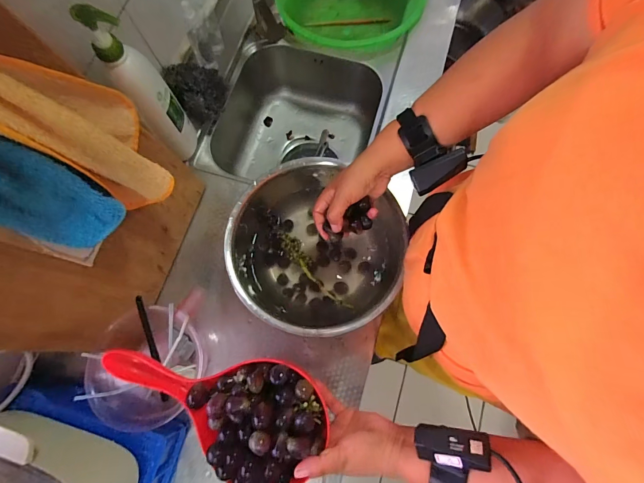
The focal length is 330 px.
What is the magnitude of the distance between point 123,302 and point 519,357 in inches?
21.26

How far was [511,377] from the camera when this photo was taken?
233 millimetres

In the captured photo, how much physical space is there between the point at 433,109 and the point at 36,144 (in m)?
0.431

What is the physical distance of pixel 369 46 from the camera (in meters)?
0.734

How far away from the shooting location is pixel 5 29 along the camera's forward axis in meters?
0.326

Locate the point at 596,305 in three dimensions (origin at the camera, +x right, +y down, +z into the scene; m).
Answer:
(0.151, 0.035, 0.181)

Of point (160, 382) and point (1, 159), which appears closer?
point (1, 159)

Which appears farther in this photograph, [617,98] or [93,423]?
[93,423]

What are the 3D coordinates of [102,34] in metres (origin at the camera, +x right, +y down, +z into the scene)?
(-0.289, -0.272, 0.434)

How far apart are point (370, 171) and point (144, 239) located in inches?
15.13

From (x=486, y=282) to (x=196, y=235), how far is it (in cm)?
53.3

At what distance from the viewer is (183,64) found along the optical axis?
0.680 meters

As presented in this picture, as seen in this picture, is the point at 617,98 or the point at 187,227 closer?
the point at 617,98

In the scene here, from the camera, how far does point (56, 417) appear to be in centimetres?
46.6

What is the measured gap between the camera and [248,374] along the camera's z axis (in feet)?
1.287

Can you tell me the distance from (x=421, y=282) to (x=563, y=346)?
212 millimetres

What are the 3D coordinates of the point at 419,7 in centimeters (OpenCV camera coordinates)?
(22.4, -53.9, 75.9)

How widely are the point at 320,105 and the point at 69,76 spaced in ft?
1.998

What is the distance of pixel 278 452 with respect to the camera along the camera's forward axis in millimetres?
357

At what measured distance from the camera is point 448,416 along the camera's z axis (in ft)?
3.337

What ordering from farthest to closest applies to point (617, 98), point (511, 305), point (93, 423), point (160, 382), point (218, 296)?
point (218, 296) > point (93, 423) > point (160, 382) > point (511, 305) > point (617, 98)

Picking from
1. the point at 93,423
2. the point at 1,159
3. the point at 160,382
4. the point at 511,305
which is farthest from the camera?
the point at 93,423

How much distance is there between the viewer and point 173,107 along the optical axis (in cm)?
57.3
